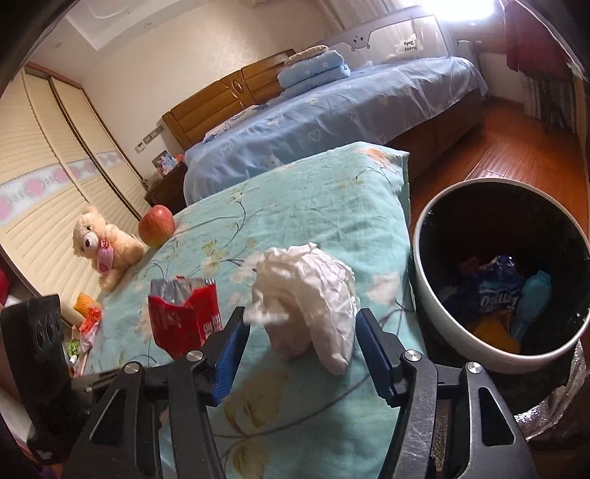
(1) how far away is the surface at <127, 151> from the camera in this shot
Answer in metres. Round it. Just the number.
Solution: 1.77
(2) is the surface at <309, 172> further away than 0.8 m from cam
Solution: no
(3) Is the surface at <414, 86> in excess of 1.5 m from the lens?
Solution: no
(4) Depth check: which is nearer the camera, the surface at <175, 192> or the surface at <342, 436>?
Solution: surface at <342, 436>
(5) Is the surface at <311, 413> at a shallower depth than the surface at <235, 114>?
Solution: yes
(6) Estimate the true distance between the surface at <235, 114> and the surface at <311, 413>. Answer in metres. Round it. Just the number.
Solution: 2.67
